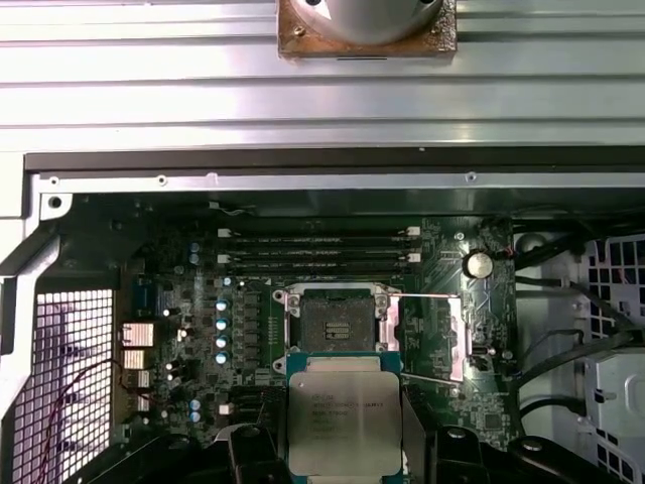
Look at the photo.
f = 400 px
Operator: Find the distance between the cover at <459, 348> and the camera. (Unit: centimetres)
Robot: Looks like 31.7 centimetres.
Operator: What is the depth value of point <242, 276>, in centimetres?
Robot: The camera is 32.5 centimetres from point <242, 276>.
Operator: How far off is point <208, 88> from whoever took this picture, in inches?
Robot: Estimated at 13.9 inches.
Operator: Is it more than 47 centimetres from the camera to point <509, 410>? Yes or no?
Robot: No
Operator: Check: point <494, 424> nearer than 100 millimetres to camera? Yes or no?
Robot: No
